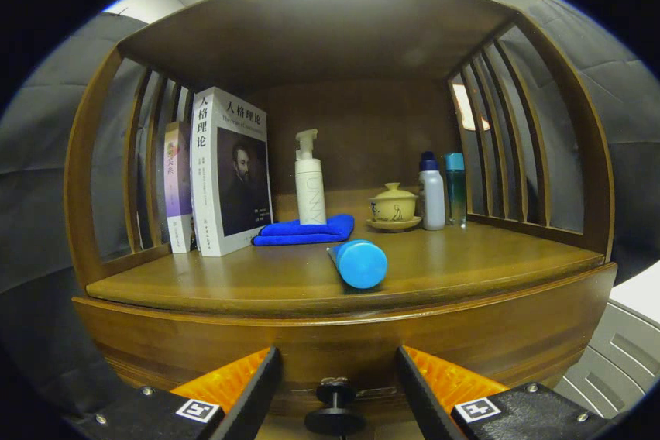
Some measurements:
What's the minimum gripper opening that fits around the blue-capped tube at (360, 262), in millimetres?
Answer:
31 mm
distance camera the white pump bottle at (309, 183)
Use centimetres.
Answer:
38.2 cm
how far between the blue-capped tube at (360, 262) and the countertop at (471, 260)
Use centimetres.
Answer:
11.2 cm
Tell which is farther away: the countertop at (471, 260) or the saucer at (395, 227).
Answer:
The saucer
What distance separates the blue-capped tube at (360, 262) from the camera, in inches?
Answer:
6.1 in
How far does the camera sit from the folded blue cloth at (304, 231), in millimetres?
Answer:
346 mm
